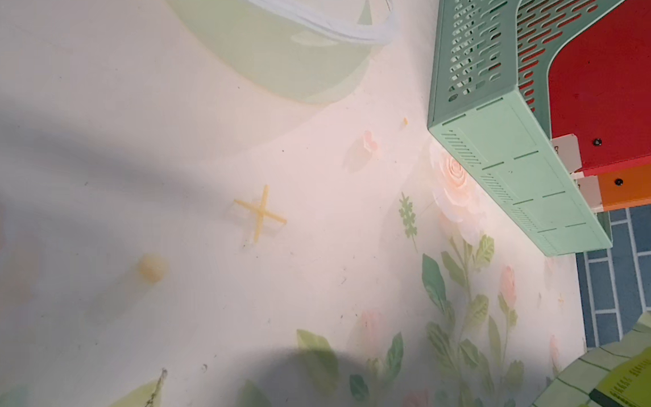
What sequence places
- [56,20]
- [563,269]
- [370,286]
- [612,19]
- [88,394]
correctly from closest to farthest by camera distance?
[88,394] < [56,20] < [370,286] < [612,19] < [563,269]

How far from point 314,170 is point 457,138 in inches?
7.10

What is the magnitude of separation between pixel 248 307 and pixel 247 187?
6.1 cm

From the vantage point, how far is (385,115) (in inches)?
12.80

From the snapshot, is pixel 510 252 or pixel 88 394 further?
pixel 510 252

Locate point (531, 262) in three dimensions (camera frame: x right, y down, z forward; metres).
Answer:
(0.288, 0.078, 0.488)

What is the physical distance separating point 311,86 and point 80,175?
0.486 ft

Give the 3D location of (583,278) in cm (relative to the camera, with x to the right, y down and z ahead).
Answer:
(50.4, 13.7, 66.8)

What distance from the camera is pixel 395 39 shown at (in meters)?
0.359

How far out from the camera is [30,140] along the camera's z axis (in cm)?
16.8

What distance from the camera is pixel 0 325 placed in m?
0.150

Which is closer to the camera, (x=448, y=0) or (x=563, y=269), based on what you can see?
(x=448, y=0)

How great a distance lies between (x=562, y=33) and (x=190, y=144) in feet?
1.293

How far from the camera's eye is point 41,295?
6.26 inches

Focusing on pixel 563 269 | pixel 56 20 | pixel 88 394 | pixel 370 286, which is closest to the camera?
pixel 88 394

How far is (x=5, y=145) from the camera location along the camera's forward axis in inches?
6.42

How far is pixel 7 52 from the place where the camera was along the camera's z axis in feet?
0.557

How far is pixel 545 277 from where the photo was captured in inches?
20.19

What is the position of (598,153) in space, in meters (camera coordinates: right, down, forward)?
(0.285, -0.048, 0.359)

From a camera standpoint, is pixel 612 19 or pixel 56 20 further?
pixel 612 19

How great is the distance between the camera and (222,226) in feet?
0.687

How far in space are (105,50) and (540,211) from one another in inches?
17.59
